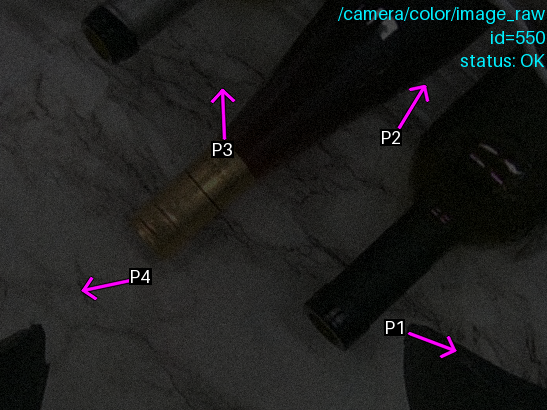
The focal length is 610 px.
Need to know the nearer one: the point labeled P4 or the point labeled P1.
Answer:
the point labeled P1
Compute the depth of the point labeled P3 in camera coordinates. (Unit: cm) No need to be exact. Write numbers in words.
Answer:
thirty-six centimetres
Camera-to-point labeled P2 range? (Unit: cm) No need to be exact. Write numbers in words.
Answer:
thirty-seven centimetres
